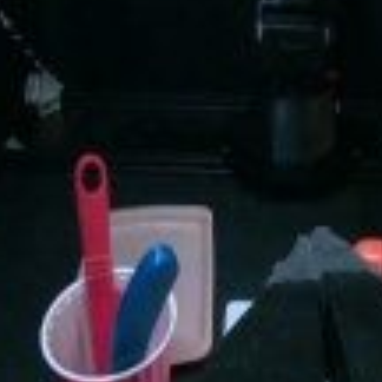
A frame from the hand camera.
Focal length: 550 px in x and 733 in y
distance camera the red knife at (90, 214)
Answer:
38.4 cm, roughly.
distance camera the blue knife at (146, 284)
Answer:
36.5 cm, roughly.
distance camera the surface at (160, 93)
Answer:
97.0 cm, roughly.
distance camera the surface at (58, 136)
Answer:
86.7 cm, roughly.
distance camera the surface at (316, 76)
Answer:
66.8 cm, roughly.
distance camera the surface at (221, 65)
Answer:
94.3 cm, roughly.
